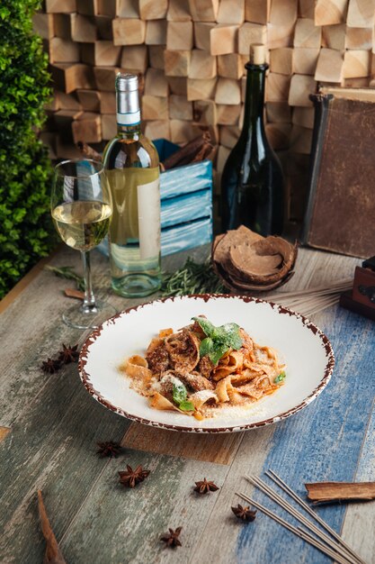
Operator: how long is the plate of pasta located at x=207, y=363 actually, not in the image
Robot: Around 0.30 metres.
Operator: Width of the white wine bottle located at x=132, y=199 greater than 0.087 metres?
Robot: No.
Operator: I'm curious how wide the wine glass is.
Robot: Around 0.07 metres.
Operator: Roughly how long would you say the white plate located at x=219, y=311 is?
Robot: Around 0.31 metres.
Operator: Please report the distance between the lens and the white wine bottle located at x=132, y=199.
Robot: Around 1.57 metres.
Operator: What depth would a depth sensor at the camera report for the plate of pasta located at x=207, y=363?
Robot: Around 1.35 metres.
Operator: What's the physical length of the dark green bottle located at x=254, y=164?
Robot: Around 0.27 metres.
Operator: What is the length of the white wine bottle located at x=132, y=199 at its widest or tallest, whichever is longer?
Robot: Around 0.30 metres.
